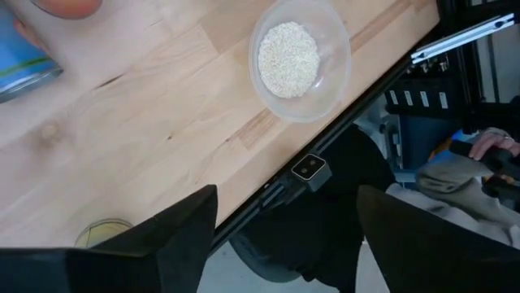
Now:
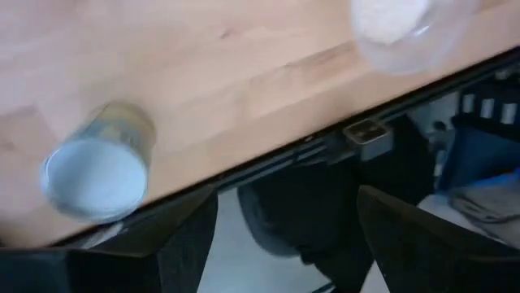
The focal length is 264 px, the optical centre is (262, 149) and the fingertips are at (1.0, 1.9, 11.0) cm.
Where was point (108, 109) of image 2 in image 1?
[92, 229]
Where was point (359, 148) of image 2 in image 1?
[307, 183]
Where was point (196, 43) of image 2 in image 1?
[148, 152]
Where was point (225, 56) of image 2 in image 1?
[175, 152]
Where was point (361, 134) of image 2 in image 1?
[305, 170]
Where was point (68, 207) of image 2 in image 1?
out of view
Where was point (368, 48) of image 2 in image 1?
[283, 109]
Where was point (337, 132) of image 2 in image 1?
[288, 172]
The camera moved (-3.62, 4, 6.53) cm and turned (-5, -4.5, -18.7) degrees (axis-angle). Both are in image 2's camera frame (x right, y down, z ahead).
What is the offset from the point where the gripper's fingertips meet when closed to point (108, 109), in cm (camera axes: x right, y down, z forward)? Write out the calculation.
Match in image 1: (92, 229)
Lens distortion: small
Corrected for the turn = (92, 229) rotated by (5, 4.5, 18.7) degrees = (110, 150)
Parallax in y = 150 − 109 = 41 px
Pixels from centre = 150 − 149 = 1 px
Depth = (focal length × move down − pixels from centre × move ahead) ÷ parallax = (264 × 4 − 1 × 6.53) ÷ 41 = (1056 − 6.53) ÷ 41 = 1049.47 ÷ 41 = 25.6 cm
Right of the camera ≈ -15.1 cm
Down from the camera ≈ -3.9 cm
Offset = (right, down, depth) − fingertips = (-15.1, -3.9, 25.6) − (1.0, 1.9, 11.0) = (-16.1, -5.8, 14.6) cm
Would closing now pinch that exact spot? no
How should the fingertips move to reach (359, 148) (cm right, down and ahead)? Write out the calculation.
Match in image 1: (307, 183)
Lens distortion: small
Corrected for the turn = (307, 183) rotated by (5, 4.5, 18.7) degrees = (318, 177)
Parallax in x = 318 − 359 = -41 px
Pixels from centre = 318 − 262 = 56 px
Depth = (focal length × move right − pixels from centre × move ahead) ÷ parallax = (264 × (-3.62) − 56 × 6.53) ÷ (-41) = (-955.68 − 365.68) ÷ (-41) = -1321.36 ÷ (-41) = 32.2 cm
Right of the camera = (x − centre x) × depth ÷ focal length = (359 − 262) × 32.2 ÷ 264 = 11.8 cm
Down from the camera = (y − centre y) × depth ÷ focal length = (148 − 149) × 32.2 ÷ 264 = -0.1 cm
Offset = (right, down, depth) − fingertips = (11.8, -0.1, 32.2) − (1.0, 1.9, 11.0) = (10.8, -2.0, 21.2) cm
Would closing now pinch that exact spot? no
